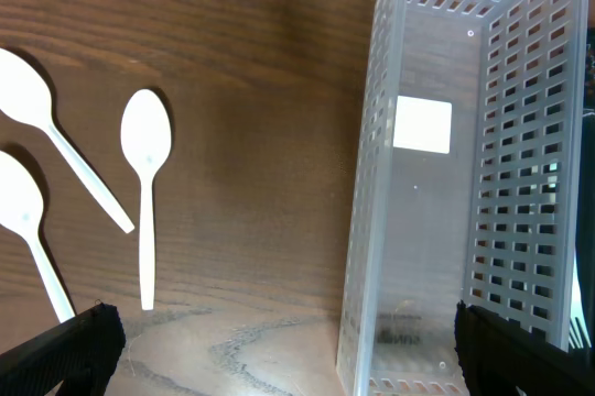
<question>How far left or right of the fingertips is the white spoon at (145, 133)?</question>
<answer>I'd say 10.9 cm left.</answer>
<question>From the tips of the fingers, how far forward along the approach axis is the white spoon at (145, 133)?</question>
<answer>20.4 cm forward.</answer>
